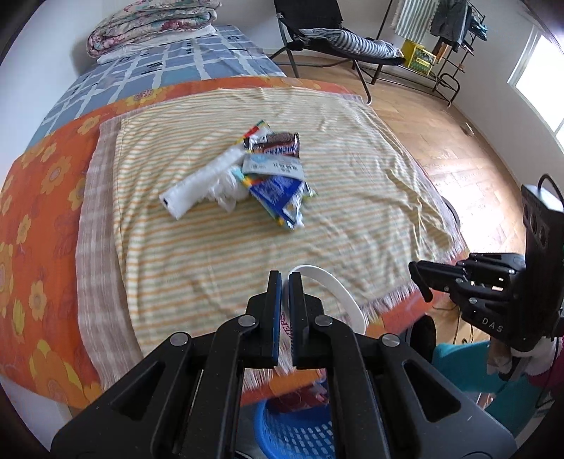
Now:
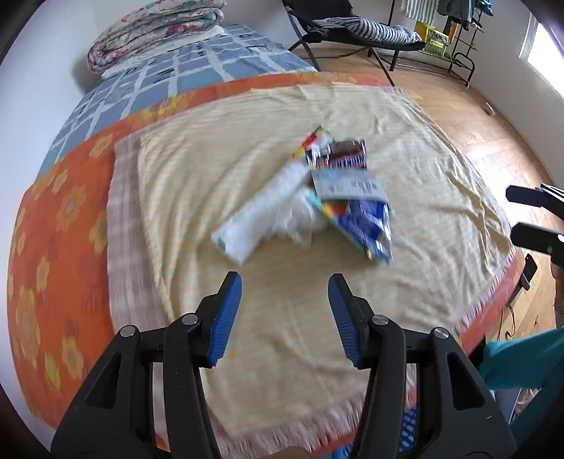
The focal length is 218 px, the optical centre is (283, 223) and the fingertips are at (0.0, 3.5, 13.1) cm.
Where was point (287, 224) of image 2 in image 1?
[214, 189]
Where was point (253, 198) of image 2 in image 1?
[196, 172]
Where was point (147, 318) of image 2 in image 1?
[103, 258]
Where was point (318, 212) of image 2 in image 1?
[240, 182]
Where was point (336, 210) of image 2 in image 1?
[255, 182]
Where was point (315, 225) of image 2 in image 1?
[237, 193]
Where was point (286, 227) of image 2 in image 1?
[213, 192]
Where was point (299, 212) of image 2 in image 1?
[225, 181]
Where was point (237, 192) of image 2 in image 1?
[186, 167]
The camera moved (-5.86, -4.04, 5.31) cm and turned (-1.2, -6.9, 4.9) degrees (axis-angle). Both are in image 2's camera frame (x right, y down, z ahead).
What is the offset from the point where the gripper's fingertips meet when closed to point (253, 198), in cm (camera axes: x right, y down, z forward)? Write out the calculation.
Match in image 1: (196, 172)
Lens distortion: too large to triangulate
Estimated depth ≈ 23.3 cm
Right of the camera = (x - centre x) · depth / focal length = (253 - 283) · 23.3 / 218 = -3.2 cm
Down from the camera = (y - centre y) · depth / focal length = (198 - 223) · 23.3 / 218 = -2.7 cm
Offset = (right, down, depth) - fingertips = (-3.2, -2.7, 23.3) - (0.0, 3.5, 13.1) = (-3.2, -6.2, 10.2) cm
Between the fingers? no
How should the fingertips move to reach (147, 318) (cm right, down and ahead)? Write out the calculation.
Match in image 1: (103, 258)
Lens distortion: too large to triangulate
Estimated depth ≈ 17.9 cm
Right of the camera ≈ -14.1 cm
Down from the camera ≈ 9.9 cm
Offset = (right, down, depth) - fingertips = (-14.1, 9.9, 17.9) - (0.0, 3.5, 13.1) = (-14.1, 6.4, 4.8) cm
Between the fingers? no
